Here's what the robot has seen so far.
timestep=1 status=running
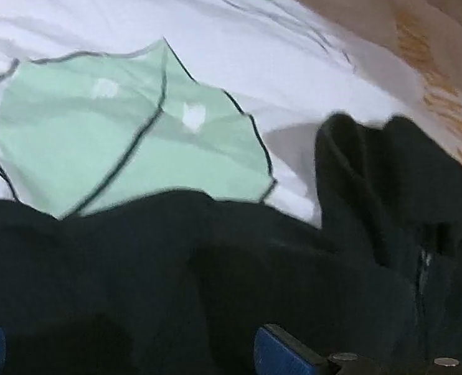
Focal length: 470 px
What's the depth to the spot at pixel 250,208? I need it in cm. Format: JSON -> {"result_cm": 29.6}
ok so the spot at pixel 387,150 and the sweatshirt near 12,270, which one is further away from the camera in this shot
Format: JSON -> {"result": "spot at pixel 387,150"}
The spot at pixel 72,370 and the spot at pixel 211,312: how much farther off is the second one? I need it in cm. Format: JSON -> {"result_cm": 5.7}
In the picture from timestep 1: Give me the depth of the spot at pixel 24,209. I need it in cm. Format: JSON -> {"result_cm": 21.9}
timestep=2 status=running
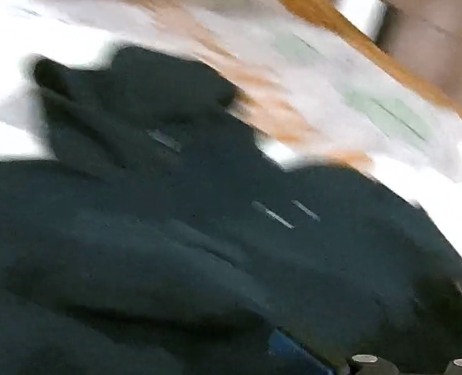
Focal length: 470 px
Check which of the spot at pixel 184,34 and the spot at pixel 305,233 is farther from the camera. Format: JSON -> {"result": "spot at pixel 184,34"}
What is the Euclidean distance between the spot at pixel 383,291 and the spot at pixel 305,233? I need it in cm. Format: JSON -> {"result_cm": 7.0}
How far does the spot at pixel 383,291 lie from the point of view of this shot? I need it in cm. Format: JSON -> {"result_cm": 29.5}
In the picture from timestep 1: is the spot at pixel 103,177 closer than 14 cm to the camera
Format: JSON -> {"result": false}
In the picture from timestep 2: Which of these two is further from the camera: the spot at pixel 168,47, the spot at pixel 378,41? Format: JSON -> {"result": "spot at pixel 378,41"}
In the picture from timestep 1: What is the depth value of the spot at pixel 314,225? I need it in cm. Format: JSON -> {"result_cm": 31.9}
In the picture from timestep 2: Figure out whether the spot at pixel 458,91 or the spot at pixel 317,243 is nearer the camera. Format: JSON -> {"result": "spot at pixel 317,243"}
